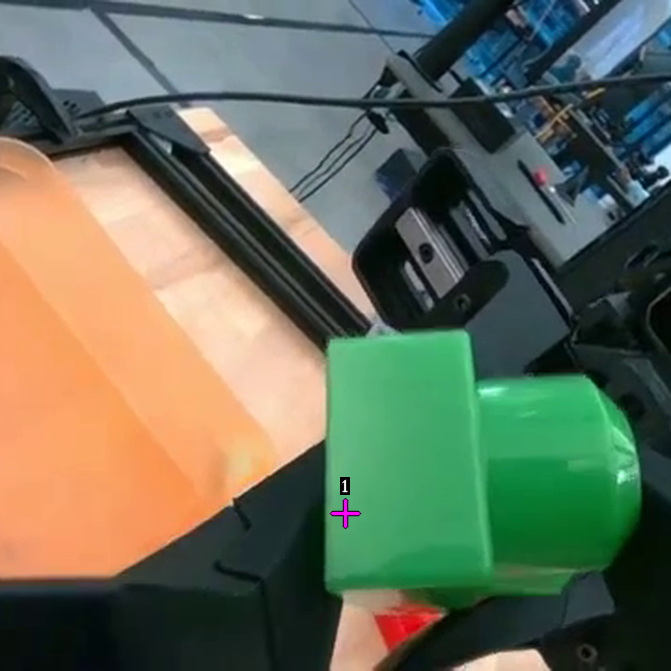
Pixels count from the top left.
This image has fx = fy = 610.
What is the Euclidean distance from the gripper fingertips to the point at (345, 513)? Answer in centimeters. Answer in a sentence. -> The point at (345, 513) is located 4.4 centimeters from the end effector's fingertips.
